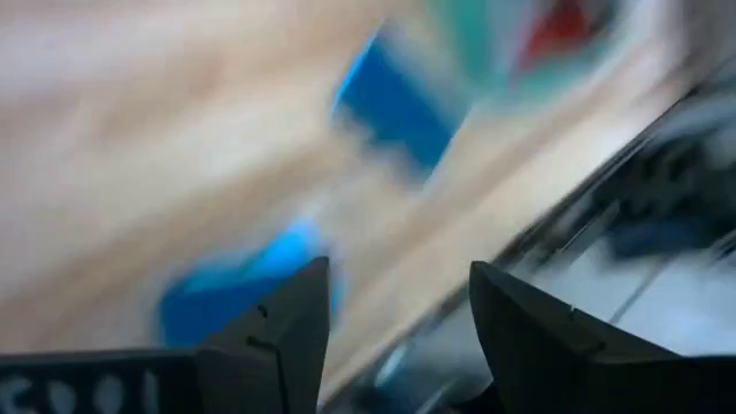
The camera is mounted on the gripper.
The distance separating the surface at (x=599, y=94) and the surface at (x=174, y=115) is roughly 43 centimetres.
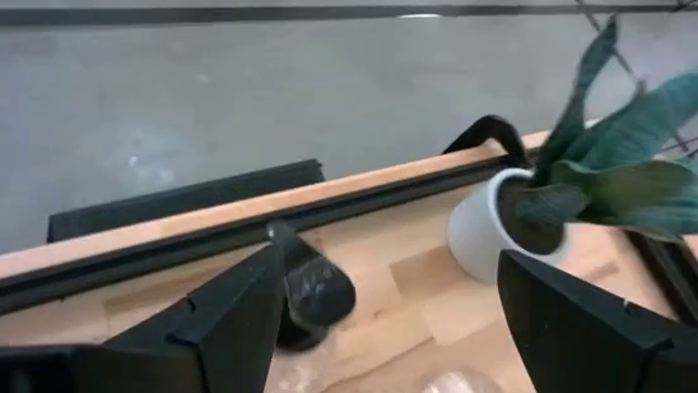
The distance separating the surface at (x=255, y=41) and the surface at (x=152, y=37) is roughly 35 centimetres.
